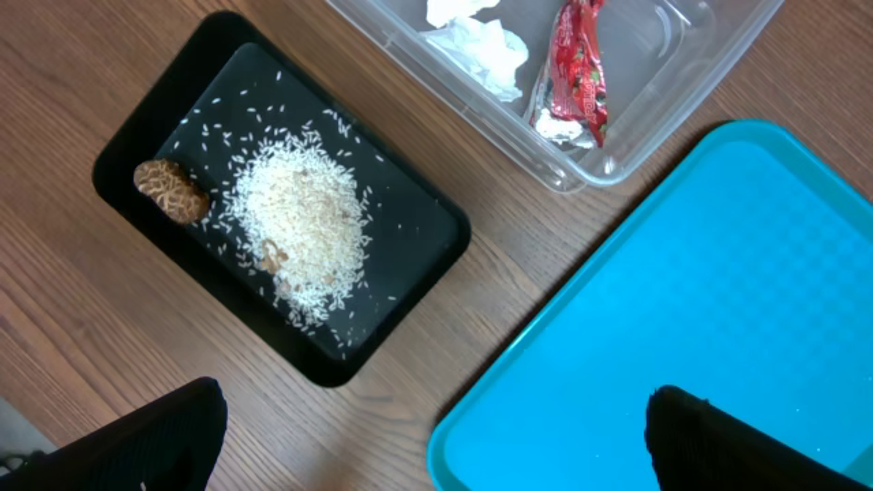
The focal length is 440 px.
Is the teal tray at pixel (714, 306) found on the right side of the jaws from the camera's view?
Yep

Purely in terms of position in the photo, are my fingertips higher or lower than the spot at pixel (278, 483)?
Higher

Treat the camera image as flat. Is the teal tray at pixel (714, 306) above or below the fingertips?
Above

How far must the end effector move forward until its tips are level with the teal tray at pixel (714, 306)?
24.6 centimeters

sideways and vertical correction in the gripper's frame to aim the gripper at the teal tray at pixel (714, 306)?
Right 23.6 centimeters and down 13.9 centimeters

